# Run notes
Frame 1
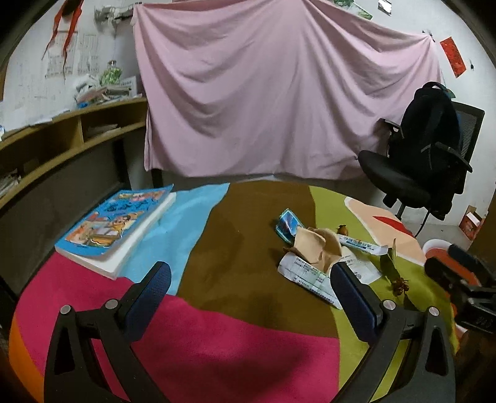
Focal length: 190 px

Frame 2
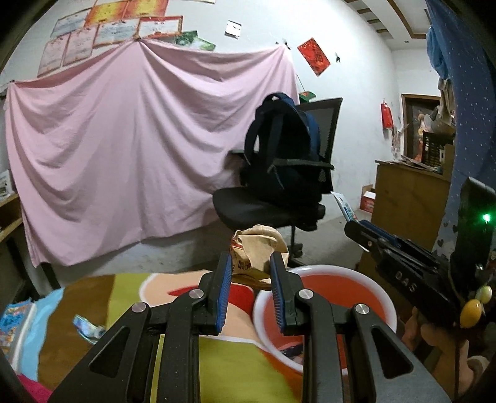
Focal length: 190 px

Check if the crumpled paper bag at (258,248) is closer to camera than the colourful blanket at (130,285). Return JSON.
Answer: {"estimate": true}
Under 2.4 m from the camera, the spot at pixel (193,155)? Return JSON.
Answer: {"estimate": true}
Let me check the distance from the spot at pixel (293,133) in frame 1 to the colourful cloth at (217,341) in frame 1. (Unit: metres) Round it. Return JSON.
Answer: {"estimate_m": 1.00}
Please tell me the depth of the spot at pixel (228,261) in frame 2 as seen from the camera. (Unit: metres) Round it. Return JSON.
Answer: {"estimate_m": 0.11}
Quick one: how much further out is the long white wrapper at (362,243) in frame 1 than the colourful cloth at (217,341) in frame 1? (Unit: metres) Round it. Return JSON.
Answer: {"estimate_m": 0.09}
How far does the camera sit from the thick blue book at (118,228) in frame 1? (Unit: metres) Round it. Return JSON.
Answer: {"estimate_m": 0.21}
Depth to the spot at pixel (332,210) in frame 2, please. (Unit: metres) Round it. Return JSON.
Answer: {"estimate_m": 1.82}
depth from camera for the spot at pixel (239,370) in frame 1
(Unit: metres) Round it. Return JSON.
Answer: {"estimate_m": 0.10}
